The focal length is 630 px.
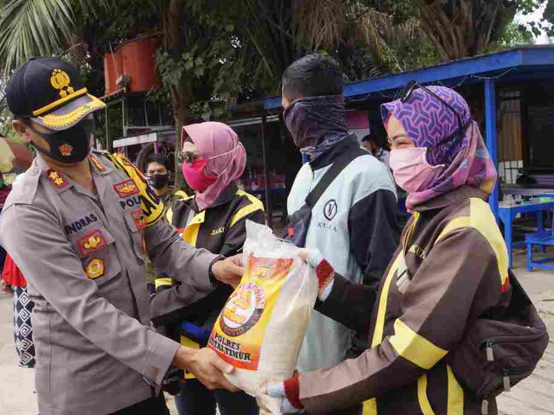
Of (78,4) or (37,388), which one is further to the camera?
(78,4)

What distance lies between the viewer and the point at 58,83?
6.66ft

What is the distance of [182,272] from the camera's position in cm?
249

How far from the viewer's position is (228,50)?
33.3 feet

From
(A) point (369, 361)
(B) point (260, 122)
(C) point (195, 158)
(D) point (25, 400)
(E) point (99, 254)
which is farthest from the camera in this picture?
(B) point (260, 122)

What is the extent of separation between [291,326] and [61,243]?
2.45 feet

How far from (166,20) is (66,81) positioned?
9.11 meters

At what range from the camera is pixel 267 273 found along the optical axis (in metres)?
1.84

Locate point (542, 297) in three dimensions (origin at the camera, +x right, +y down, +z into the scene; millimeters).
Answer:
(2898, 982, 6767)

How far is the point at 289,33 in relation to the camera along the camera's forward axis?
9.96 meters

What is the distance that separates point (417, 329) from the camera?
1.58 meters

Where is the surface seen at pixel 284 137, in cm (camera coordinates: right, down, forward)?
(15, -144, 1299)

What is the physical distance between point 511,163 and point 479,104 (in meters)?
2.05

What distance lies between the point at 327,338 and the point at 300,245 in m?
0.36

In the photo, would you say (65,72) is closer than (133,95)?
Yes

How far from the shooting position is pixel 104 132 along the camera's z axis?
14550mm

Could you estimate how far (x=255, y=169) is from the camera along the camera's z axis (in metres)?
13.2

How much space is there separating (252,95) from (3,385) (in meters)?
8.40

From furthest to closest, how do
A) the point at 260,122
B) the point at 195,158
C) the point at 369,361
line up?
the point at 260,122, the point at 195,158, the point at 369,361

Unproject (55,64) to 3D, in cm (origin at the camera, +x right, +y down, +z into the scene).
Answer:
(-71, -46, 206)

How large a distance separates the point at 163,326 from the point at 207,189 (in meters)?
0.65

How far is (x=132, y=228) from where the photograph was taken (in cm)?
216
